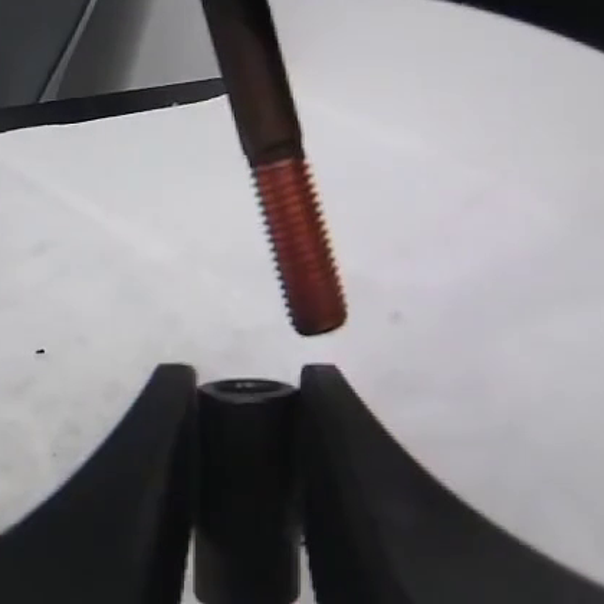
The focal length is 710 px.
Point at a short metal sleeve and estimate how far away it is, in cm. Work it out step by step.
Pixel: (246, 482)
Edges: (199, 491), (295, 491)
Size in the image = 295 - 199 = 96 px
Real size ≈ 1.4 cm
Depth = focal length × real size / size in the image = 710 × 1.4 / 96 = 10.4 cm
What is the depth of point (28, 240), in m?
0.44
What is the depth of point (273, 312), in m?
0.42
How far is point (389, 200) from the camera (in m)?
0.60
